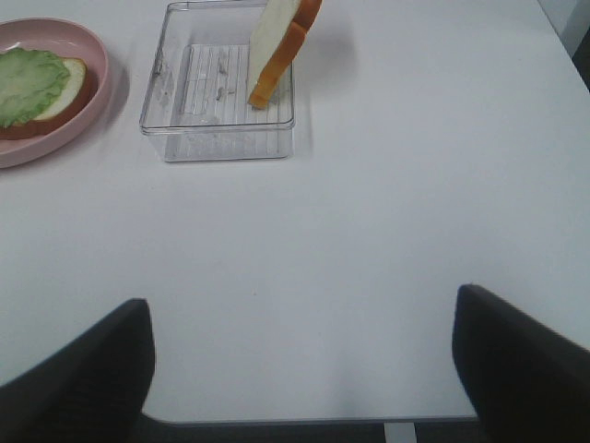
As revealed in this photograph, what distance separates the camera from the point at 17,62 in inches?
18.68

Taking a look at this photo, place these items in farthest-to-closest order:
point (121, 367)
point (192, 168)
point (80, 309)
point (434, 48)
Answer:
point (434, 48) > point (192, 168) > point (80, 309) > point (121, 367)

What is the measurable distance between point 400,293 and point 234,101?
0.837 ft

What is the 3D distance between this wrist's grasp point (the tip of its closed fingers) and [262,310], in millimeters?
233

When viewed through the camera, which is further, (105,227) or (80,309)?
(105,227)

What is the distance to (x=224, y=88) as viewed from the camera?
1.596 feet

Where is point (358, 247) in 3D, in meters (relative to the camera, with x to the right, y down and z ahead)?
(0.052, 0.035, 0.375)

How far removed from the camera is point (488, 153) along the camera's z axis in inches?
16.83

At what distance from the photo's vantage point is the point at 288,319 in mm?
342

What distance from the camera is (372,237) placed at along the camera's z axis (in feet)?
1.247

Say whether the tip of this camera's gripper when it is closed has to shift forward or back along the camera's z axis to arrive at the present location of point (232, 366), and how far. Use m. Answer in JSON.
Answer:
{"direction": "forward", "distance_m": 0.204}

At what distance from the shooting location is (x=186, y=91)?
485 millimetres

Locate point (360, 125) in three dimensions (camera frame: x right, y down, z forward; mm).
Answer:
(65, -78, 453)

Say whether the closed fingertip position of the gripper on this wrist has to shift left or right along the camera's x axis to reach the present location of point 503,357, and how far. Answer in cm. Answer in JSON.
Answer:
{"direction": "right", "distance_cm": 4.3}

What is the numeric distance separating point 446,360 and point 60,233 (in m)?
0.322

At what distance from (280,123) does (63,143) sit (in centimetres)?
21.0

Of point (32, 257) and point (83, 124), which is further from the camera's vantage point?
point (83, 124)

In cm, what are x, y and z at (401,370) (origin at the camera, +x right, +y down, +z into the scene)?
(7.4, 11.4, 32.0)

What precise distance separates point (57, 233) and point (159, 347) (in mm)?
142

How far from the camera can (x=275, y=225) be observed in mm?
390

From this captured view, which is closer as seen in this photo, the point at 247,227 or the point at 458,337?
the point at 458,337

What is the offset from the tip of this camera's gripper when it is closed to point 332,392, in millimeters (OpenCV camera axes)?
(25, 95, 193)

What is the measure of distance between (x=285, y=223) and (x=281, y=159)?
72 mm

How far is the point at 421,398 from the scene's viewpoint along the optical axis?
0.310 m

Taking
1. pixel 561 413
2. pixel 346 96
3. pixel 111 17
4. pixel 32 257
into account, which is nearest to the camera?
pixel 561 413

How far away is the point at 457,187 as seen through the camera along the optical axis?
1.334 feet

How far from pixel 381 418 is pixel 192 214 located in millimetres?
217
